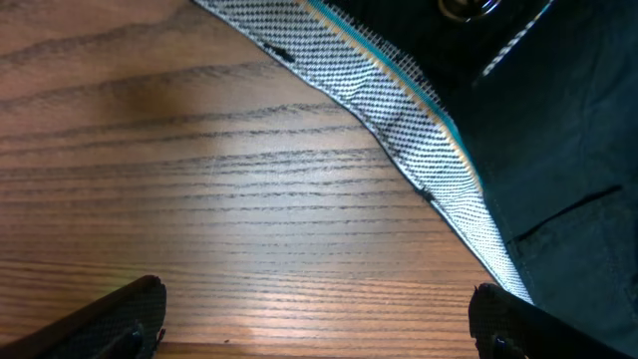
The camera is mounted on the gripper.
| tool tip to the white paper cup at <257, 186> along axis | not in frame |
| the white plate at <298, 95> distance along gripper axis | not in view |
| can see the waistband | yes |
